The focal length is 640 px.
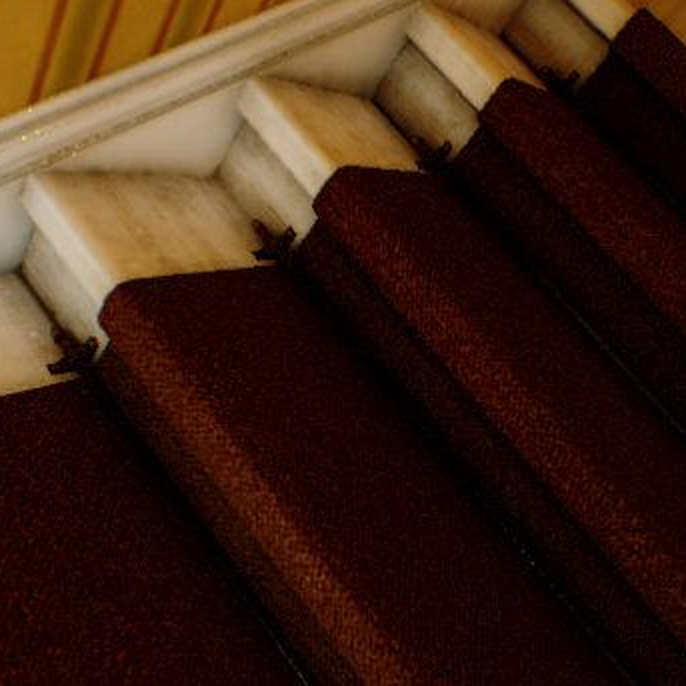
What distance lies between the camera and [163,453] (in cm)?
108

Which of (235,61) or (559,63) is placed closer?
(235,61)

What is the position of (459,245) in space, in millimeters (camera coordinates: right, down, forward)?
(222, -179, 1203)

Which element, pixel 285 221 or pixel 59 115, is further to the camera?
pixel 285 221

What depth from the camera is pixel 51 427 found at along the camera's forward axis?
1.05 meters

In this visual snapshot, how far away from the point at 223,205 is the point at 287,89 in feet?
0.82

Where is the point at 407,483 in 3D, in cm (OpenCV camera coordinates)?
(11, 23, 103)

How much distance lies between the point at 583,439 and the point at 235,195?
84 centimetres

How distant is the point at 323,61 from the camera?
1.31 meters

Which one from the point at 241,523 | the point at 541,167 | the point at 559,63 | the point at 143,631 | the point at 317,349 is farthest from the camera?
the point at 559,63

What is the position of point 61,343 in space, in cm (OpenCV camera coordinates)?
(-48, 1, 116)

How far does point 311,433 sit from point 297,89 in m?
0.70

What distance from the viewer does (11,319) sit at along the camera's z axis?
1.17m

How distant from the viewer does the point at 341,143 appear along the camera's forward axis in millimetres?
1246

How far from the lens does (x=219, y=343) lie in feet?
3.36

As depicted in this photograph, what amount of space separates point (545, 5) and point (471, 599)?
1.38 m

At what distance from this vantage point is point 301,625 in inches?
37.7

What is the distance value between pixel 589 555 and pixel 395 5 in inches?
43.2

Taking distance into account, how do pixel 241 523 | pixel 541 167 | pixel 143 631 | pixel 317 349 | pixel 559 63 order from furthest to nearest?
pixel 559 63 > pixel 541 167 > pixel 317 349 > pixel 241 523 > pixel 143 631

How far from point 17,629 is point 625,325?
44.3 inches

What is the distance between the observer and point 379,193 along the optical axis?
115cm

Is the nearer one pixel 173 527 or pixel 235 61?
pixel 173 527

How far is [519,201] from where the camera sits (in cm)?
133
